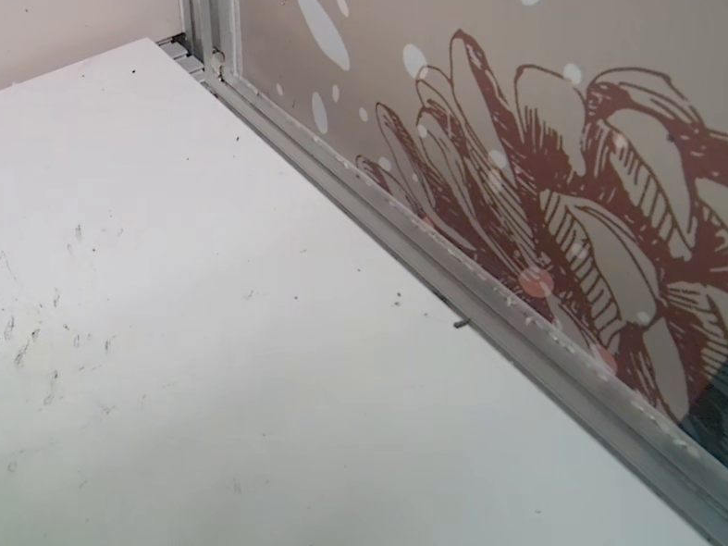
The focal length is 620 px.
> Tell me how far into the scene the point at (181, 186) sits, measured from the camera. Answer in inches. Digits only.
14.7
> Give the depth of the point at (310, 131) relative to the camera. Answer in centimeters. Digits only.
50.1
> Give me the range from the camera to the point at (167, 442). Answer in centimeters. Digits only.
25.9
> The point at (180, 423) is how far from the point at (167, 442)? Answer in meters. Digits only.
0.011
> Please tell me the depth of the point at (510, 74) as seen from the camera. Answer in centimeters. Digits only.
33.6
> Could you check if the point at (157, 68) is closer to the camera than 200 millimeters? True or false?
False.
